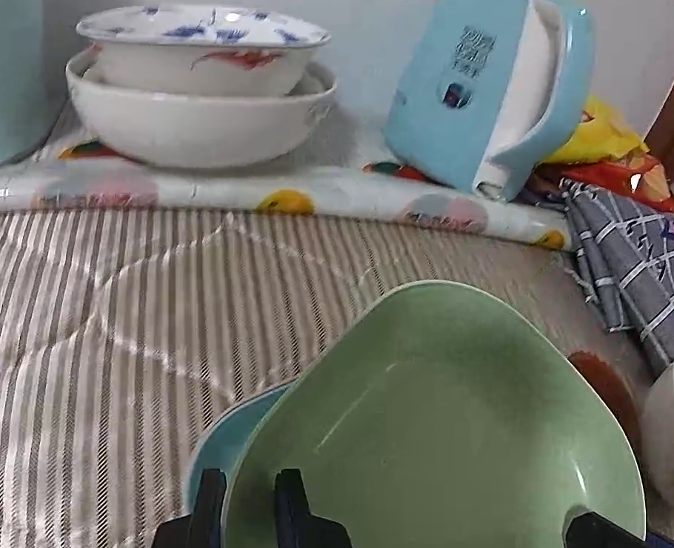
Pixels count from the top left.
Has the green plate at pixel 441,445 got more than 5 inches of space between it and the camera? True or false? True.
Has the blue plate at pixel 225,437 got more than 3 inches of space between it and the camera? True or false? True.
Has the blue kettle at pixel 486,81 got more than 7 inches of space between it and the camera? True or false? True.
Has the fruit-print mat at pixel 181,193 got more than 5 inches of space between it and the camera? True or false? True.
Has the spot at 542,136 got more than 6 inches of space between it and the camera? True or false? True.
